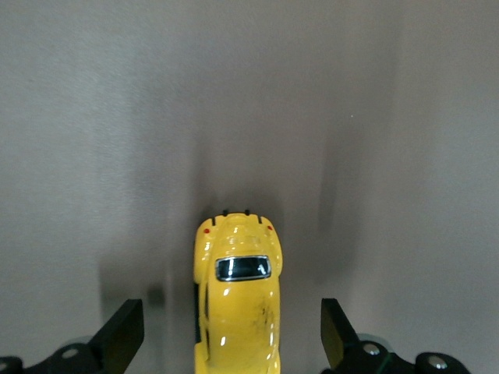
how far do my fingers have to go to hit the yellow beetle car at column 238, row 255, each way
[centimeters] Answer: 0.5 centimeters right, 3.8 centimeters up and 3.2 centimeters back
